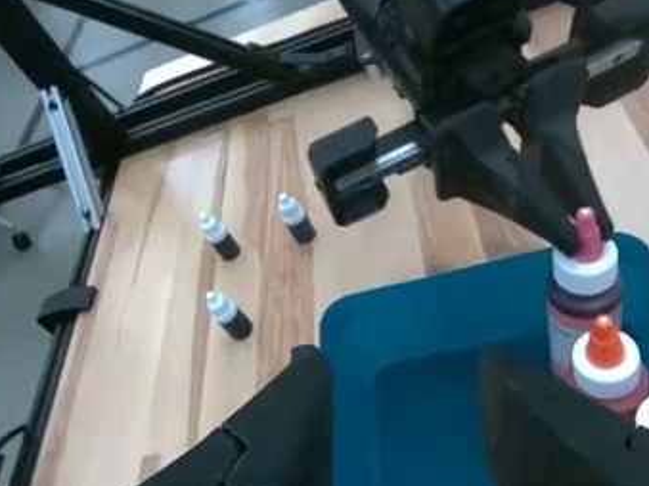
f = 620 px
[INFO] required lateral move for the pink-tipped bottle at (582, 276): right
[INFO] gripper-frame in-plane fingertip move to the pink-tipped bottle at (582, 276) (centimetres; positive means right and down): (9.2, 4.4)
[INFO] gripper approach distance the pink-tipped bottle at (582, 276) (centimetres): 15.5
